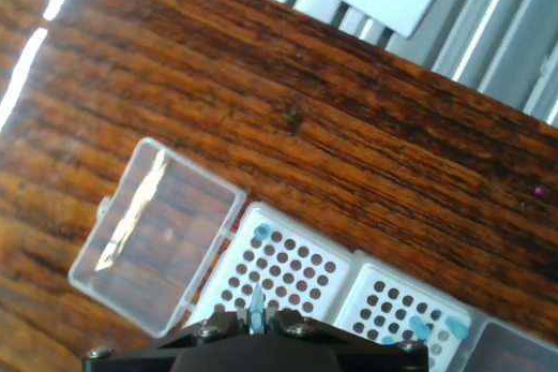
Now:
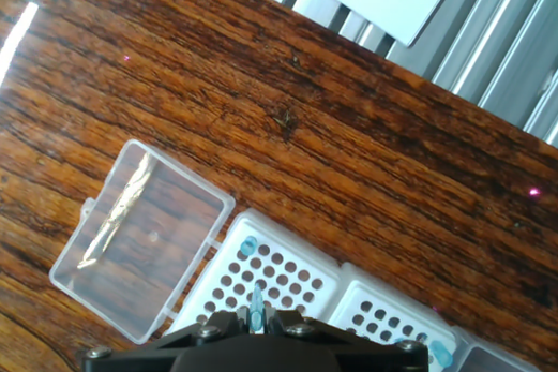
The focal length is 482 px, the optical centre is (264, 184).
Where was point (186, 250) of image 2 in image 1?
[200, 246]
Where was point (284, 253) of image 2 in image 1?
[296, 239]
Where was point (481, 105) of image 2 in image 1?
[481, 90]
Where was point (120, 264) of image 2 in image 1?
[136, 263]
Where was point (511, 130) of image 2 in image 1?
[511, 112]
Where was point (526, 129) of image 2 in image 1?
[526, 111]
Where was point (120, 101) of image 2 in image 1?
[132, 104]
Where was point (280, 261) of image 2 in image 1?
[292, 246]
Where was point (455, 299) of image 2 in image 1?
[467, 281]
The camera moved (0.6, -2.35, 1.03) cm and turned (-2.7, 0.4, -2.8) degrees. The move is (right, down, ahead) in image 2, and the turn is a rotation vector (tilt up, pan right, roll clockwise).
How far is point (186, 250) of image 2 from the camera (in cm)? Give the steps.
Match in image 1: (200, 246)
Lens distortion: small
With the camera's turn undone = (200, 246) rotated by (2.7, -0.4, 2.8) degrees = (194, 220)
Disparity in y = 220 - 250 = -30 px
Pixels from centre = 220 - 184 = 36 px
Depth = (focal length · move down - pixels from centre · move ahead) / disparity = (482 · (-2.35) - 36 · 1.03) / (-30) = (-1132.7 - 37.08) / (-30) = -1169.78 / (-30) = 39.0 cm
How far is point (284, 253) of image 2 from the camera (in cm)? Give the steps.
Match in image 1: (296, 239)
Lens distortion: small
With the camera's turn undone = (296, 239) rotated by (2.7, -0.4, 2.8) degrees = (290, 217)
Disparity in y = 217 - 253 = -36 px
Pixels from centre = 217 - 184 = 33 px
Depth = (focal length · move down - pixels from centre · move ahead) / disparity = (482 · (-2.35) - 33 · 1.03) / (-36) = (-1132.7 - 33.99) / (-36) = -1166.69 / (-36) = 32.4 cm
